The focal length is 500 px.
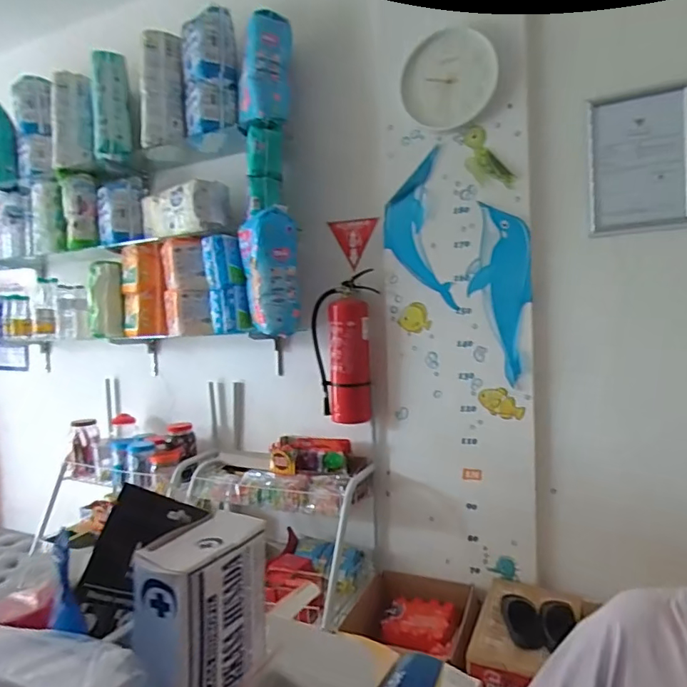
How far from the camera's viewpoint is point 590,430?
1.383m

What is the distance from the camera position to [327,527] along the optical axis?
1.715 metres

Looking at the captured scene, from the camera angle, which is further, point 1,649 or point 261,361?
point 261,361

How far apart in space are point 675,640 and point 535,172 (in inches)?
46.98

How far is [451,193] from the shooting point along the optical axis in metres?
1.523

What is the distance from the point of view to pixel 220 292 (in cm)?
168.7

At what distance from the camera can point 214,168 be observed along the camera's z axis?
182.0 centimetres

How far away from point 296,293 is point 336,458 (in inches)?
20.95

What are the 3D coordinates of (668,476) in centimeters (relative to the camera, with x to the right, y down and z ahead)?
(83.0, 34.0, 127.9)

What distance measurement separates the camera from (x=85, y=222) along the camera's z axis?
81.41 inches

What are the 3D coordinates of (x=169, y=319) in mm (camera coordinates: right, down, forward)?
(-638, -88, 1838)

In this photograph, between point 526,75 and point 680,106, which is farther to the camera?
point 526,75

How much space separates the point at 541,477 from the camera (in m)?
1.432

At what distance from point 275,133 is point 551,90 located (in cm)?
82.8

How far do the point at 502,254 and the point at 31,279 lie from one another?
7.430 feet

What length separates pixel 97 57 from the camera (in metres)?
1.867

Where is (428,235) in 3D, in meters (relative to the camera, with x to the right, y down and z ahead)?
(0.264, -0.334, 1.557)

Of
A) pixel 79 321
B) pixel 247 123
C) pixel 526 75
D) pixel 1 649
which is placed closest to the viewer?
pixel 1 649

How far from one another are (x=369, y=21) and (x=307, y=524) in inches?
68.53

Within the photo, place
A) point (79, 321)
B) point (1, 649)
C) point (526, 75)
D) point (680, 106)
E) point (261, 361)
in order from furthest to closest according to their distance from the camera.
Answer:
point (79, 321) → point (261, 361) → point (526, 75) → point (680, 106) → point (1, 649)

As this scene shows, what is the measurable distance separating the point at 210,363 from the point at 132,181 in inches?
32.13

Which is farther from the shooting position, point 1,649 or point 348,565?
point 348,565

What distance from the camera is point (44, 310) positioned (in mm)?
2123
